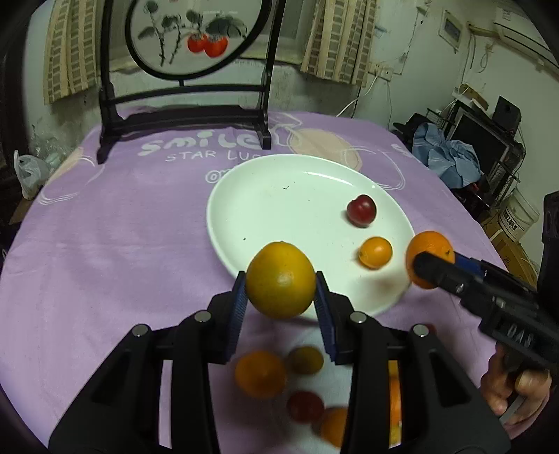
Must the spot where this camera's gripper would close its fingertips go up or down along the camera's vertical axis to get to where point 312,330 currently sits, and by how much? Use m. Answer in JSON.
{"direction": "down", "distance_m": 0.064}

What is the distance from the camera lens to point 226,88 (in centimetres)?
35.4

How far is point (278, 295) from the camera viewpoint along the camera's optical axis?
97 mm

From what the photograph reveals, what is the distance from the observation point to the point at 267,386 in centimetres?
11.5

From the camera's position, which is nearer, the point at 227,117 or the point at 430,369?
the point at 430,369

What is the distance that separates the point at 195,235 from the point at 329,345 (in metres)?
0.195

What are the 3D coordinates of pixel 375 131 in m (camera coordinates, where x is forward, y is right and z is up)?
(0.553, 0.283, 0.267)

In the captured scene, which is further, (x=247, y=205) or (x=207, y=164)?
(x=207, y=164)

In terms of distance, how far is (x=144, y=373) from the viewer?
46 mm

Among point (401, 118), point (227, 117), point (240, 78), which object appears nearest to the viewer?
point (227, 117)

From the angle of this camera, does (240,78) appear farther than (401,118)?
No

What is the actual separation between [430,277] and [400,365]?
0.072m

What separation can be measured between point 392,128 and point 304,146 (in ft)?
3.833

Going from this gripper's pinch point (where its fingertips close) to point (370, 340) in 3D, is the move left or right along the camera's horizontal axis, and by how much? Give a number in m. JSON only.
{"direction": "right", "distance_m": 0.032}

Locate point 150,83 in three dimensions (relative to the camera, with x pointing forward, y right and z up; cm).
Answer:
(71.3, -60.4, 64.4)

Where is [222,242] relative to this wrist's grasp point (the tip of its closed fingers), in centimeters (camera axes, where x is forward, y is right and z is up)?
(6.5, -5.3, 1.5)

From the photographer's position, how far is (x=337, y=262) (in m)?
0.231

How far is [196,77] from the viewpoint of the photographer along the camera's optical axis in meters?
0.312

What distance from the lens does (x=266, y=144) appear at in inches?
15.53

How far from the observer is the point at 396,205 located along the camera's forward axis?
279 mm

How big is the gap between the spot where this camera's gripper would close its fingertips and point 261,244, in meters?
0.103

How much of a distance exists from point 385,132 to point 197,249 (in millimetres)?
643

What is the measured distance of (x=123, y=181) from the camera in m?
0.262

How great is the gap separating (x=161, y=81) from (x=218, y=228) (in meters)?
0.971

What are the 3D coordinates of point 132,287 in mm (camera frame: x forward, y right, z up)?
(167, -143, -64)

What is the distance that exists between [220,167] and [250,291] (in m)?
0.259

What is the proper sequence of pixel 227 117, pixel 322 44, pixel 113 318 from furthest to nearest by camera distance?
pixel 322 44
pixel 227 117
pixel 113 318
